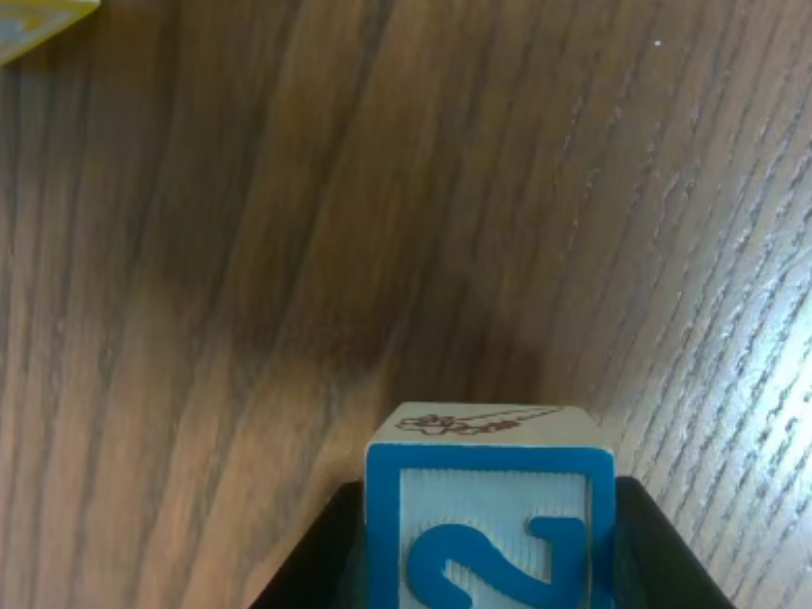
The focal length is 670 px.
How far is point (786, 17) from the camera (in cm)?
9.6
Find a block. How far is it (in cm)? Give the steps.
Pixel: (487, 475)
Opposite edges: (367, 534), (612, 534)
Size in the image = 612 - 367 = 245 px
Physical size ≈ 2.9 cm
Depth = focal length × physical size / size in the image = 670 × 2.9 / 245 = 7.9 cm
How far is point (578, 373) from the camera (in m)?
0.119
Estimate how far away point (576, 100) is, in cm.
10.6
